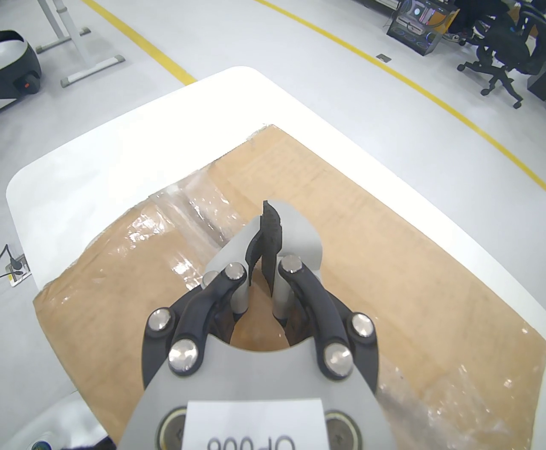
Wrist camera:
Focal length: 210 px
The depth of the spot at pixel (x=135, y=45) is 5.1 feet.
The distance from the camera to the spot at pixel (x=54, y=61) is 4.7 feet.
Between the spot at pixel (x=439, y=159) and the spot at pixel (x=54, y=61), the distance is 9.6 feet.
